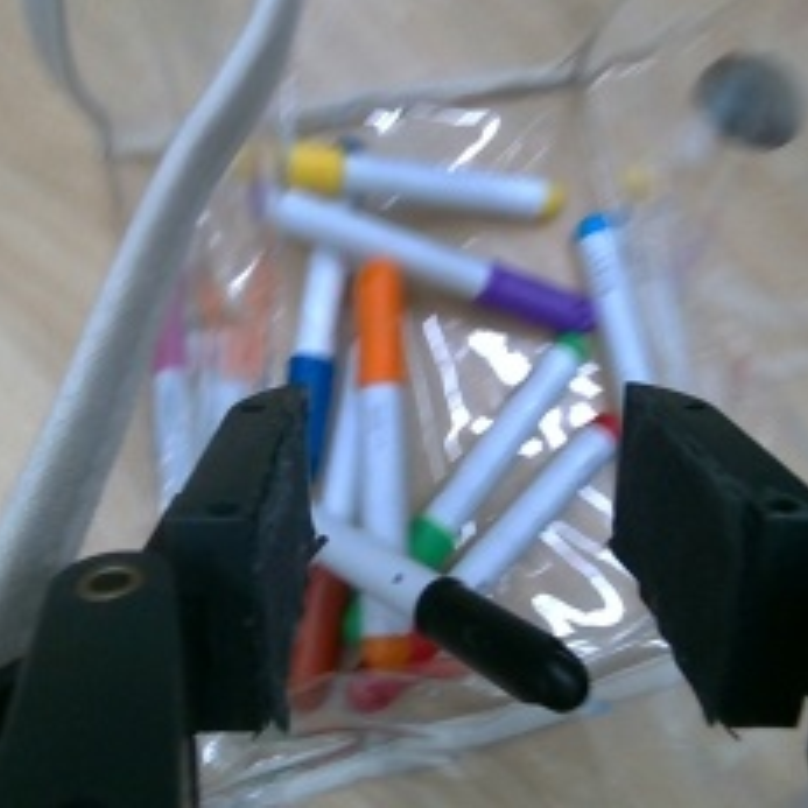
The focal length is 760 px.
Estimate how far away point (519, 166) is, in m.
0.313
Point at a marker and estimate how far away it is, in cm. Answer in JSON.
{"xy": [316, 222], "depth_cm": 26.9}
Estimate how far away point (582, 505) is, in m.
0.277
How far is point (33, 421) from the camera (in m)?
0.267
